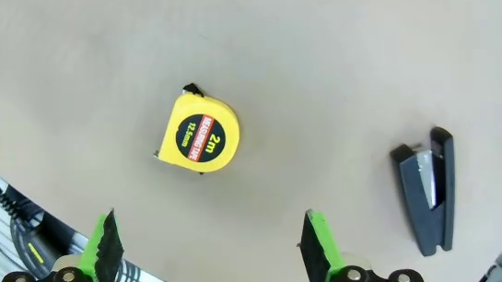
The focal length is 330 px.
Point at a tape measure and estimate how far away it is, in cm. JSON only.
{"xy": [199, 136], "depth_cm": 25.7}
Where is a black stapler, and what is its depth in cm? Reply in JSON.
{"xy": [428, 187], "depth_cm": 23.9}
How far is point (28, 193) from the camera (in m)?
0.319
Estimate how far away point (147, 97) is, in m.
0.280
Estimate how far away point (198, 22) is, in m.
0.262
